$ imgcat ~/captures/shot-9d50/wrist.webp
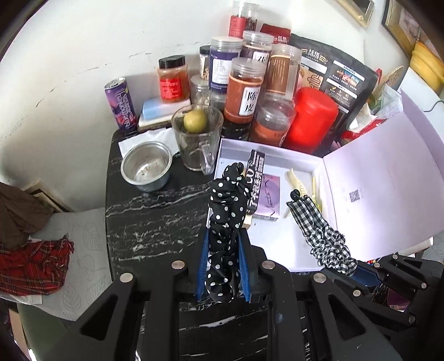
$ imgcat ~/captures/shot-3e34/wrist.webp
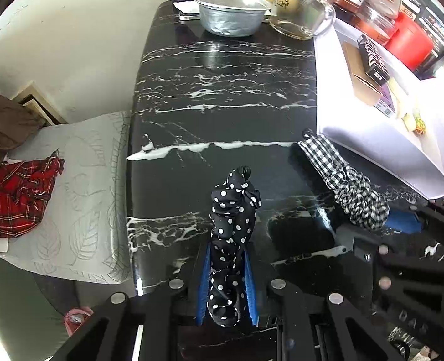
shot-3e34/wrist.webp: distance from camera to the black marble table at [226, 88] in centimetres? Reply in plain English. The distance from the camera to the black marble table at [226, 88] is 16.9 cm.
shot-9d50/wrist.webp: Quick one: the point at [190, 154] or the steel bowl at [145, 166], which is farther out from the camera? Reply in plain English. Comparing the point at [190, 154] and the steel bowl at [145, 166], the more distant object is the steel bowl at [145, 166].
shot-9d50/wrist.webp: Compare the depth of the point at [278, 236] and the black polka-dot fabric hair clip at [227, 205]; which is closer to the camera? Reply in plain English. When the point at [278, 236] and the black polka-dot fabric hair clip at [227, 205] are compared by distance to the camera, the closer is the black polka-dot fabric hair clip at [227, 205].
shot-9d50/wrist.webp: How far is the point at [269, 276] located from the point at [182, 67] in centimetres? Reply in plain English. A straight line from the point at [269, 276] to the point at [182, 67] would be 38.7 cm long.
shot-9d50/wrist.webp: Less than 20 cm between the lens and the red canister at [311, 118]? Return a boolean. False
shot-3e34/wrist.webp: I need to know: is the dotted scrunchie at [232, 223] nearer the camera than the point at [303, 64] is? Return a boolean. True
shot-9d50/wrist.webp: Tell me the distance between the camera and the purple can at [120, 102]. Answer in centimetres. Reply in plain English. From the lens, the purple can at [120, 102] is about 30.5 cm away.
